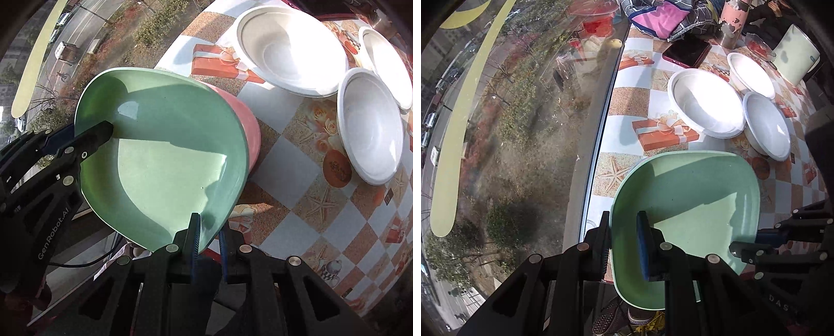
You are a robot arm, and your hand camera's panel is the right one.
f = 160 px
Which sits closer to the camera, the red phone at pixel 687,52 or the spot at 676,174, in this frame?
The spot at 676,174.

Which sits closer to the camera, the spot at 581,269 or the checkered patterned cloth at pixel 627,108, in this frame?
The spot at 581,269.

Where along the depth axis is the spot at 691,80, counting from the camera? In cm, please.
20.6cm.

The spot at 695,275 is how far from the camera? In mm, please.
62mm.

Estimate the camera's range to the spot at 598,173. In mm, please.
214mm.

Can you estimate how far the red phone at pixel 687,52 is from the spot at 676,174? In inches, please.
11.7in.

